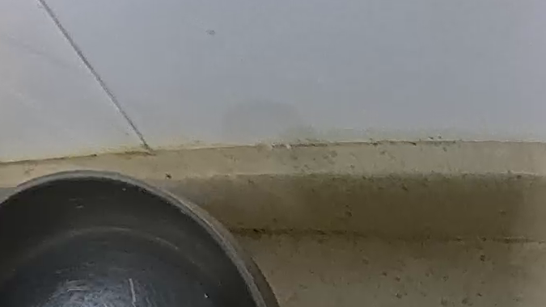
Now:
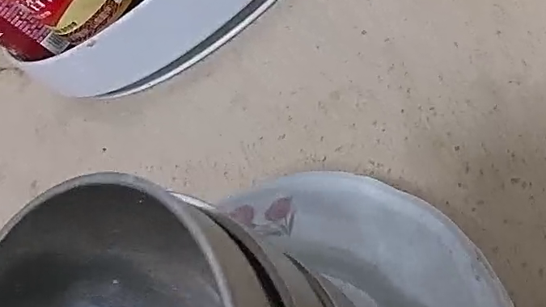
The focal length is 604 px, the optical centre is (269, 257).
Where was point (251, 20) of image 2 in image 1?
out of view
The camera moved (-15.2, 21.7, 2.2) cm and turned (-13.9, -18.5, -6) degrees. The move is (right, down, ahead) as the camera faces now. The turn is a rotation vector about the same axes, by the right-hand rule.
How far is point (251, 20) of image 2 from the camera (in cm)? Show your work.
In image 1: out of view, so can't triangulate
Depth ≈ 33.4 cm
